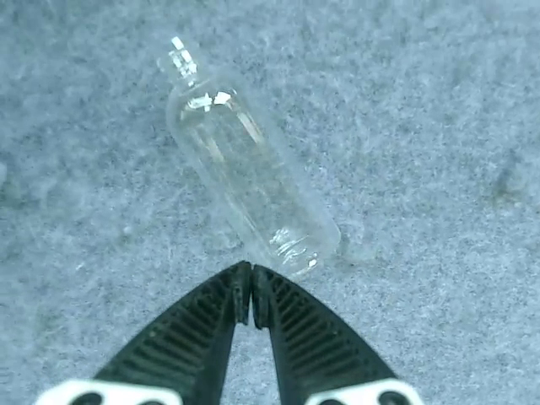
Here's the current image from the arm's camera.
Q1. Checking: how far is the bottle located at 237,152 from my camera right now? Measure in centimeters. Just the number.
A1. 19.0

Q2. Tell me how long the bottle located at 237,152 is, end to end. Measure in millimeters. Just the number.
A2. 133

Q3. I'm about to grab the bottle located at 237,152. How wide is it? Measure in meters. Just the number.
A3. 0.046

